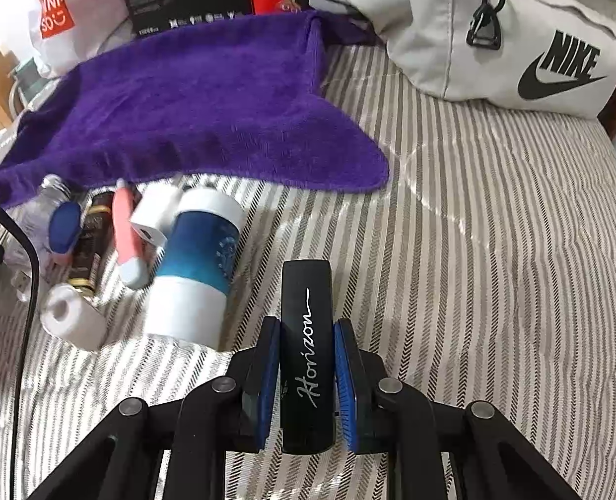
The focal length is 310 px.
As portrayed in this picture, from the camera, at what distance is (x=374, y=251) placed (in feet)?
0.523

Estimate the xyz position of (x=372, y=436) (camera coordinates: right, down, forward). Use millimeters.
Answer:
(16, 45, 63)

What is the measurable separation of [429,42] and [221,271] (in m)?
0.214

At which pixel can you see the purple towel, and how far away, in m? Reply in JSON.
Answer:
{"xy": [201, 109], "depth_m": 0.224}

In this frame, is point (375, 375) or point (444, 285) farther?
point (444, 285)

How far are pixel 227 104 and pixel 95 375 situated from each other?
217mm

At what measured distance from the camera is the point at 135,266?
0.151 m

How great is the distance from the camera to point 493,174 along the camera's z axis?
0.182 meters

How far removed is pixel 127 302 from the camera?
5.98 inches

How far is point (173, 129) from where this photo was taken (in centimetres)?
16.4

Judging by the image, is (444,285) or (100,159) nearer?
(444,285)

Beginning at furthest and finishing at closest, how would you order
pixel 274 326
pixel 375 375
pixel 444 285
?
pixel 444 285, pixel 274 326, pixel 375 375

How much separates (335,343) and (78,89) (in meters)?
0.426

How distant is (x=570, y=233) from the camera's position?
6.21 inches

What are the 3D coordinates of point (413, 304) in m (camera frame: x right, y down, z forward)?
(0.052, 0.027, 0.143)

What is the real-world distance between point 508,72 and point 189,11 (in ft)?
1.317

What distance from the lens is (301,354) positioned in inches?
4.22

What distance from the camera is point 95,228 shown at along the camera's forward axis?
16.9cm
